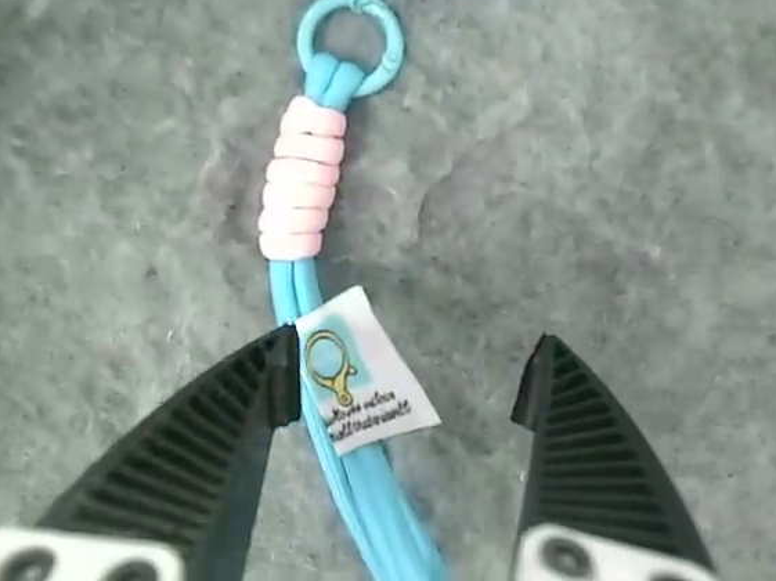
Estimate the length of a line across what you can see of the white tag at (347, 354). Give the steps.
Actual size: about 3.2 cm
Endpoints: (323, 305), (388, 436)
Apparent size = sqrt((388 - 323)^2 + (436 - 305)^2) = 146 px
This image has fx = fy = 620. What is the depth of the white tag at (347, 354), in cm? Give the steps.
Distance from the camera = focal length * actual size / apparent size = 620 * 3.2 / 146 = 13.6 cm
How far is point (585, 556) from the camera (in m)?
0.073
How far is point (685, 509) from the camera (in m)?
0.084
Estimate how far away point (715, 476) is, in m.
0.157
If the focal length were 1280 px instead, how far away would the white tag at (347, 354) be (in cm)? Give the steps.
Distance from the camera = focal length * actual size / apparent size = 1280 * 3.2 / 146 = 28.1 cm
